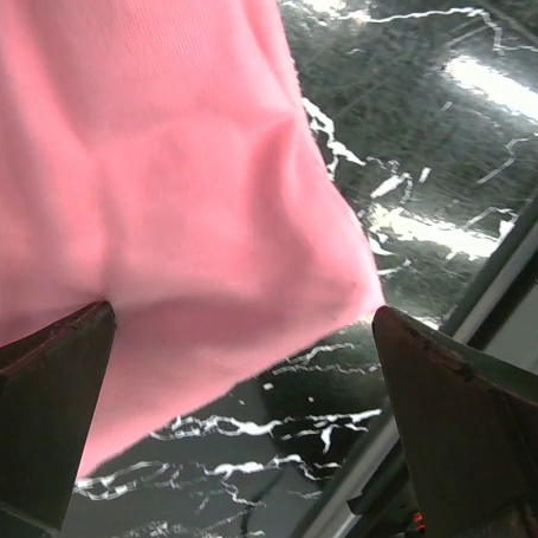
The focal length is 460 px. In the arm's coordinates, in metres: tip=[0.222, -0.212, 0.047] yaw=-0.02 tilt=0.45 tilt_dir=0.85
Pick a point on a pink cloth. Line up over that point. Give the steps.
Pink cloth: pixel (88, 136)
Going straight down, the gripper lands at: (242, 317)
Gap right in the image ≈ -0.039 m
Gap up in the image ≈ 0.059 m
Image right, in the arm's axes = (cos(yaw), sin(yaw)) = (cos(-0.02), sin(-0.02)) = (1.000, -0.020)
Image up, in the arm's axes = (-sin(yaw), cos(yaw)) = (0.020, 1.000)
Move = gap right * image right + gap up * image up = -0.039 * (1.000, -0.020) + 0.059 * (0.020, 1.000) = (-0.038, 0.060) m
Target = tip + move = (0.222, -0.212) + (-0.038, 0.060) = (0.184, -0.152) m
Length of the move = sqrt((-0.038)^2 + 0.060^2) = 0.071 m
Already lined up (within 0.02 m)? 0.071 >= 0.02, so no
